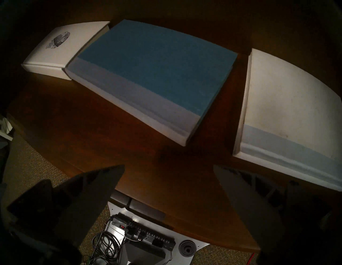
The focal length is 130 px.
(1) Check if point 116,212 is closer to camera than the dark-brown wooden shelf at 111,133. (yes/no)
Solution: No
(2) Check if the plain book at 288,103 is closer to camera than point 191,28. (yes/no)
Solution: Yes
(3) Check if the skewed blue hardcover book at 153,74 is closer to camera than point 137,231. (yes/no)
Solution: Yes
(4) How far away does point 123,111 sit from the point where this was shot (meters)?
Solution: Its depth is about 0.189 meters.
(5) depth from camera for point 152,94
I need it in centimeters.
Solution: I'd estimate 15.9 centimeters.
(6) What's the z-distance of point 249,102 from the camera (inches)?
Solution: Maybe 6.2 inches.
